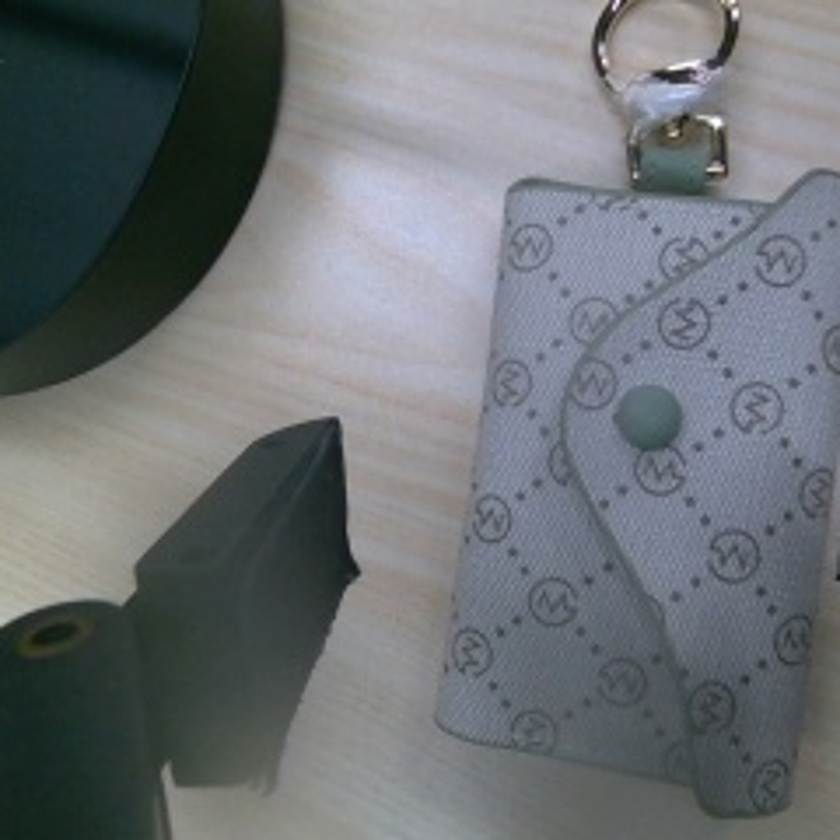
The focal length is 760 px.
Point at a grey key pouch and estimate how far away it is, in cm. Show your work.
Pixel: (659, 509)
Edges: (611, 767), (690, 199)
Span in pixels = √((690 - 611)² + (767 - 199)²) = 573 px
Actual span ≈ 10.0 cm
Depth = focal length × actual span / span in pixels = 760 × 10.0 / 573 = 13.3 cm
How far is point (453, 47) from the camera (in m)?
0.16
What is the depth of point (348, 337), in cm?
15.9
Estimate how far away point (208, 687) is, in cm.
6.8
